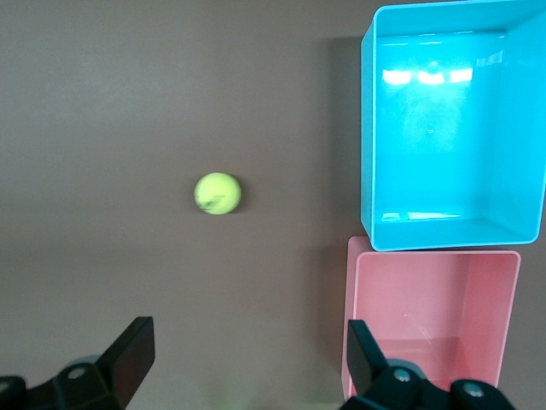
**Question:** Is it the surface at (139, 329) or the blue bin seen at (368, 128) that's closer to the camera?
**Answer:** surface at (139, 329)

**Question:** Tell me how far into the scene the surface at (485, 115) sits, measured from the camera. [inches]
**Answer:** 20.7

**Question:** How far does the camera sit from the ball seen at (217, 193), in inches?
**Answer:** 19.6

